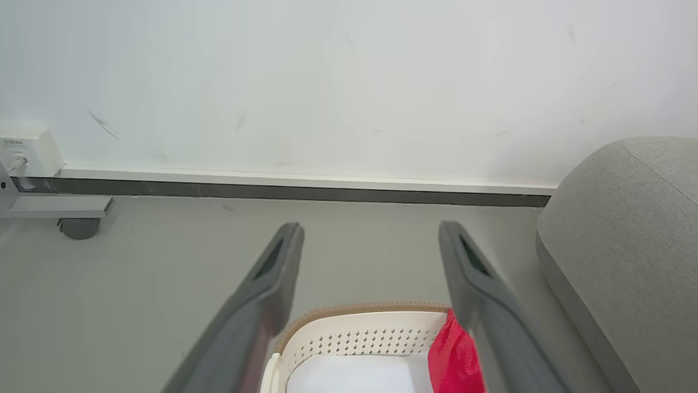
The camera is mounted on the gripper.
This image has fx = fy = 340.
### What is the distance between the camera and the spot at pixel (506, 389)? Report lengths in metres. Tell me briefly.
Looks like 0.063 meters.

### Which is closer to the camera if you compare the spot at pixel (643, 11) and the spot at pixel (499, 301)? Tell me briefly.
The spot at pixel (499, 301), I think.

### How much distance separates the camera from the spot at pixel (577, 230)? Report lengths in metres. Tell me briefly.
Approximately 0.553 meters.

